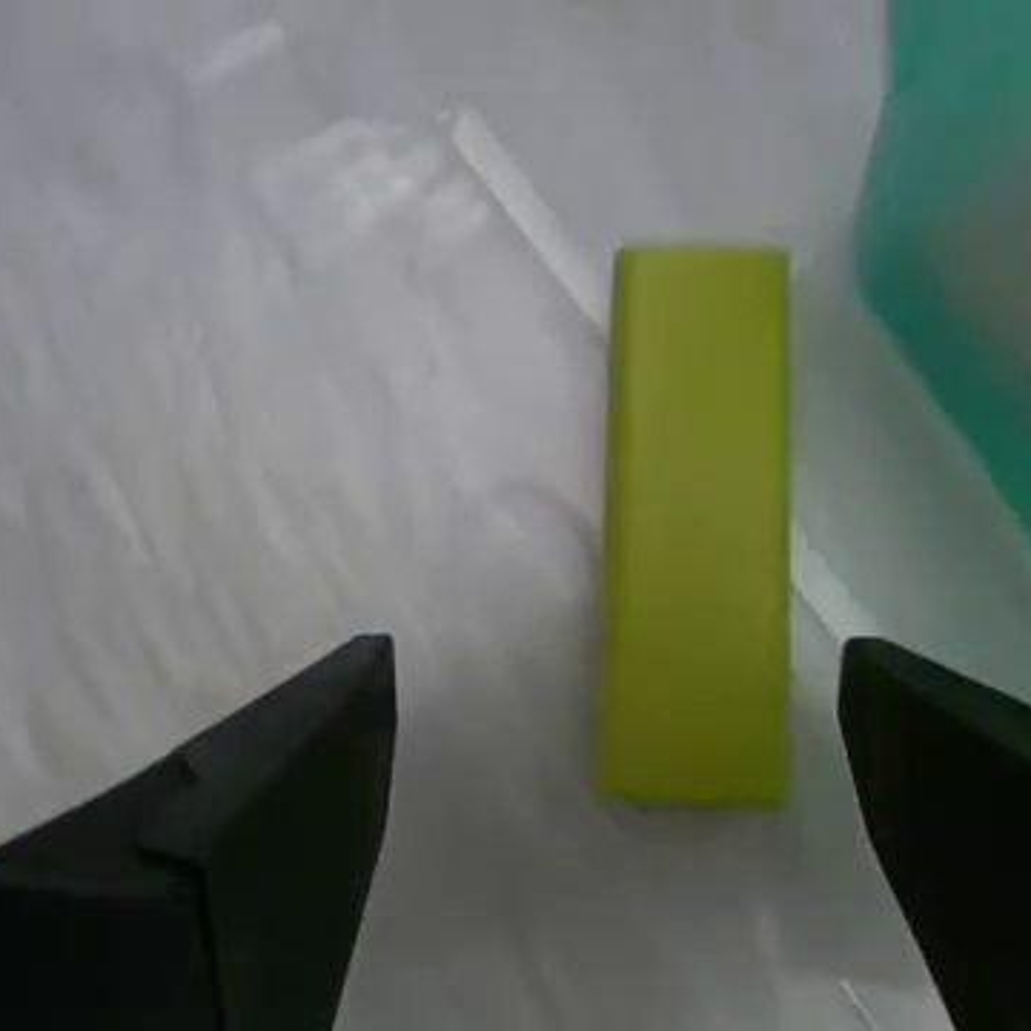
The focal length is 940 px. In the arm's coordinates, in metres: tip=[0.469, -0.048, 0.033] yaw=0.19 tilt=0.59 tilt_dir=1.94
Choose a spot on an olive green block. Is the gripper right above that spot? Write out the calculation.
Olive green block: pixel (700, 516)
Where the gripper would land: (619, 681)
Offset right in the image ≈ 0.011 m
Offset up in the image ≈ 0.022 m
Image right, in the arm's axes = (cos(yaw), sin(yaw)) = (cos(0.19), sin(0.19)) = (0.982, 0.189)
Image up, in the arm's axes = (-sin(yaw), cos(yaw)) = (-0.189, 0.982)
Move = offset right × image right + offset up × image up = 0.011 × (0.982, 0.189) + 0.022 × (-0.189, 0.982) = (0.007, 0.024) m
Goal = tip + move = (0.469, -0.048) + (0.007, 0.024) = (0.476, -0.024) m
Length of the move = √(0.007² + 0.024²) = 0.025 m
Lined up (within 0.02 m)? 0.025 ≥ 0.02, so no
